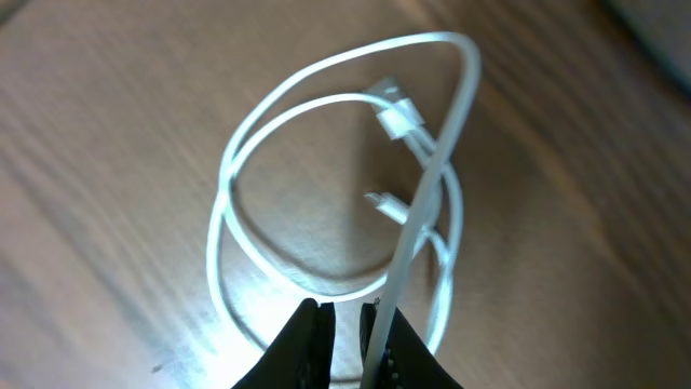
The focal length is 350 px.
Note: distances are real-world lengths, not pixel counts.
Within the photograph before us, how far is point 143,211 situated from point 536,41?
194 mm

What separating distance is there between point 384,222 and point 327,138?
0.045 metres

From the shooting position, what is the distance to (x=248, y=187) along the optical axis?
0.161 metres

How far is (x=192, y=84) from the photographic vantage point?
161 mm

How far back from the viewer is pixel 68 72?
163 millimetres

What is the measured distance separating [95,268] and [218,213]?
0.219 feet

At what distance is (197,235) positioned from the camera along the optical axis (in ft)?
0.535

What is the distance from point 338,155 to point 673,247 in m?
0.153

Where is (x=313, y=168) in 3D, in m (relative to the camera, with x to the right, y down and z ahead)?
(-0.015, -0.012, 0.159)

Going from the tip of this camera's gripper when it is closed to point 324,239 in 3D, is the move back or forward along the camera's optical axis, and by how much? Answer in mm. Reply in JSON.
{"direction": "forward", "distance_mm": 65}

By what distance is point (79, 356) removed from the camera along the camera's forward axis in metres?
0.168

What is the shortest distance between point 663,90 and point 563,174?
0.182 feet

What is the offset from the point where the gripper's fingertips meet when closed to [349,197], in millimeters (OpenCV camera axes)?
(2, -33, 64)

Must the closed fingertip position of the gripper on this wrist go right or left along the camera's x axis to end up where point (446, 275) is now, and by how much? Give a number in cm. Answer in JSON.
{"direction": "right", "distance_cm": 4.5}

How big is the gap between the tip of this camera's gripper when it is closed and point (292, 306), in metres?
0.073

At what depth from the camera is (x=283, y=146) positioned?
0.524 feet

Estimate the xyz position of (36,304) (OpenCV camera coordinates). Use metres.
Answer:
(-0.151, 0.053, 0.168)

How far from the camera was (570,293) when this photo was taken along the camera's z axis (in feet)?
0.510

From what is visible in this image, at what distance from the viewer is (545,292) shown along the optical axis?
156mm

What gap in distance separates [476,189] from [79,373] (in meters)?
0.208

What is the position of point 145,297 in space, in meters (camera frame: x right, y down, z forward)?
(-0.096, 0.049, 0.165)

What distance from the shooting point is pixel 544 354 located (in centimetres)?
15.7
